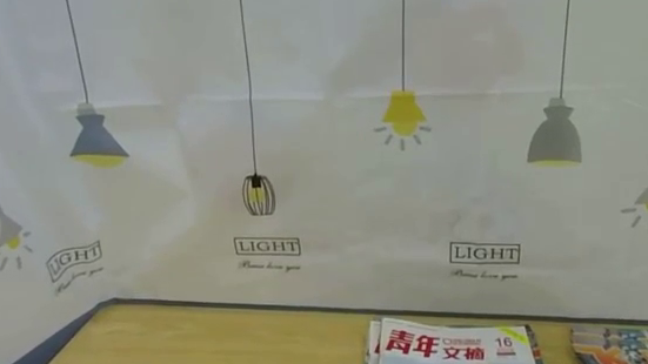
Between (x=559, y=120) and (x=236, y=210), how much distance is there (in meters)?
0.43

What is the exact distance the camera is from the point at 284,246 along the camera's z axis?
818 mm

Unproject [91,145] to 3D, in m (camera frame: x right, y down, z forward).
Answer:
(-0.296, -0.053, 0.769)

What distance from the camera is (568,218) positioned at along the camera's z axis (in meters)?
0.74

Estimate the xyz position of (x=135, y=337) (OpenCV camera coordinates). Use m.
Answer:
(-0.255, 0.234, 0.828)

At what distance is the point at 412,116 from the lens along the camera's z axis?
71.8cm

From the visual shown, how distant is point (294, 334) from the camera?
814mm

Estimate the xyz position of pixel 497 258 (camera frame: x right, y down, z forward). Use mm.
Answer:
(228, 111, 769)

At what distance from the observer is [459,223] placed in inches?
29.77

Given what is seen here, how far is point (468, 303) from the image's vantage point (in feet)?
2.64

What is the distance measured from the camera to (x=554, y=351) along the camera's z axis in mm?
724

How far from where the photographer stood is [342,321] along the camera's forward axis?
0.83 meters

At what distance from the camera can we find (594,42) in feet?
2.16
